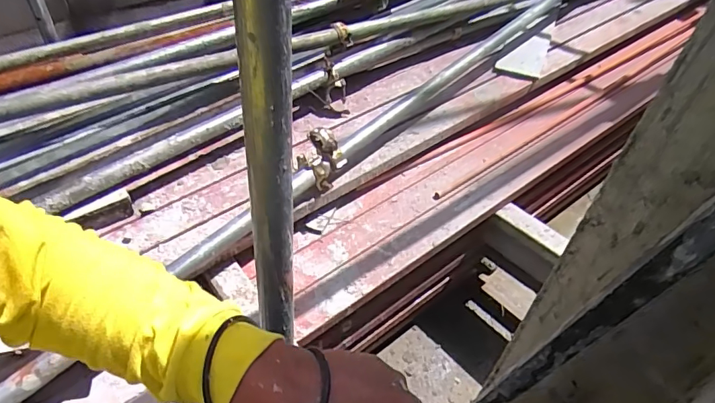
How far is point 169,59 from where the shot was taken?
1.281m

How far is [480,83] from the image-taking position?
1649mm

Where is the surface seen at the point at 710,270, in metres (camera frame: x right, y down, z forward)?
(0.329, 0.065, 0.470)

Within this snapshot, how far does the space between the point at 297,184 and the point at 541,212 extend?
96.4cm

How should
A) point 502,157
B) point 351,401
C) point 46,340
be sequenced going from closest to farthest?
1. point 351,401
2. point 46,340
3. point 502,157

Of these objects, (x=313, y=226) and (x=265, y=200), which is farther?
(x=313, y=226)

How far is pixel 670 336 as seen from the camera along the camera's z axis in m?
0.543

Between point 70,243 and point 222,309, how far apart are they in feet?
0.399

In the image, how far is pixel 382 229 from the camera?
130.6cm

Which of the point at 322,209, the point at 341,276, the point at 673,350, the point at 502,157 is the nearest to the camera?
the point at 673,350

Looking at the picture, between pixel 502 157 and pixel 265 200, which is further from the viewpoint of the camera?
pixel 502 157

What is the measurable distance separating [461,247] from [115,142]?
99.7 centimetres

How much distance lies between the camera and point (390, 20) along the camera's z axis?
1577 mm

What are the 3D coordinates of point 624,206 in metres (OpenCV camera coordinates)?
(0.272, 0.006, 0.511)

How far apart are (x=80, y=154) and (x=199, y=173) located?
11.55 inches

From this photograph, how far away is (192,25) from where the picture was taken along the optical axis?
1705 mm

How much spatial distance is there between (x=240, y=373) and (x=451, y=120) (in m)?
1.348

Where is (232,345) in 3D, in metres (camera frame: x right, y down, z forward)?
(-0.079, 0.091, 0.295)

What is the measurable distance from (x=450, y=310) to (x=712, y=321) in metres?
1.213

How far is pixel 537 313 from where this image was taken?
0.668 m

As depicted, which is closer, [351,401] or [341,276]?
[351,401]

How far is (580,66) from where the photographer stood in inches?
72.96

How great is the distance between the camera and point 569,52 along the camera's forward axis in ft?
5.975
